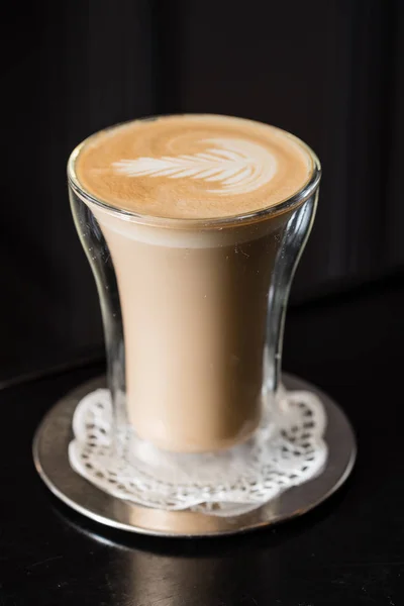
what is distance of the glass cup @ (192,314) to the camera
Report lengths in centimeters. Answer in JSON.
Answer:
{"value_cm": 53.0}
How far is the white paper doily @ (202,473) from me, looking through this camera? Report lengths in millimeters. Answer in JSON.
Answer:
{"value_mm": 569}
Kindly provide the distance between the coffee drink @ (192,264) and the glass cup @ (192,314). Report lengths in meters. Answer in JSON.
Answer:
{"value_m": 0.022}
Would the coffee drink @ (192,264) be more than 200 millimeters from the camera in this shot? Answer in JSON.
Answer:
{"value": true}
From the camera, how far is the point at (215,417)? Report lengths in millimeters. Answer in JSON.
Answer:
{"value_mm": 555}
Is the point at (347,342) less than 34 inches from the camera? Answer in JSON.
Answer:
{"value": true}
